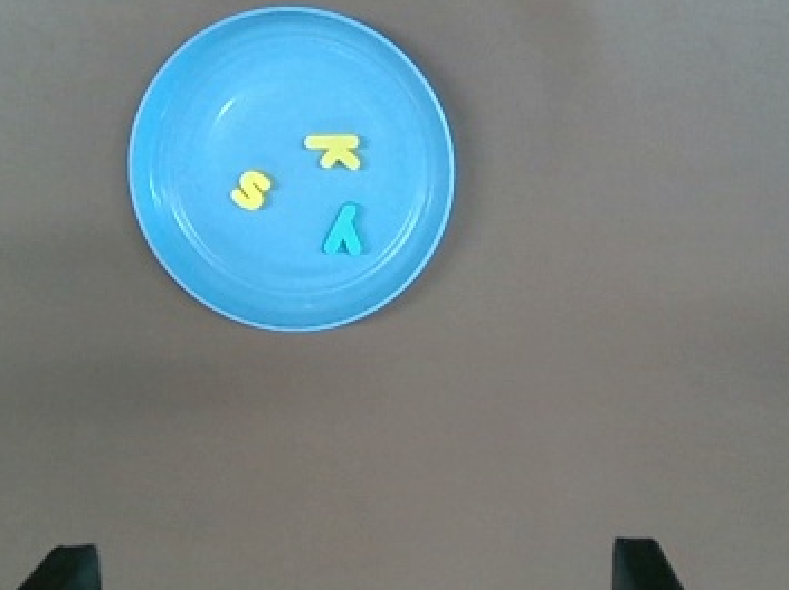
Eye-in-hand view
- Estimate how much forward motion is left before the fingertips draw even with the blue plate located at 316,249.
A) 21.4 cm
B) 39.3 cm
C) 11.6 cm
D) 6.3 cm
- B) 39.3 cm
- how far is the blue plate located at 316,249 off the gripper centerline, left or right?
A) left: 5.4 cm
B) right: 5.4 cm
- A) left: 5.4 cm
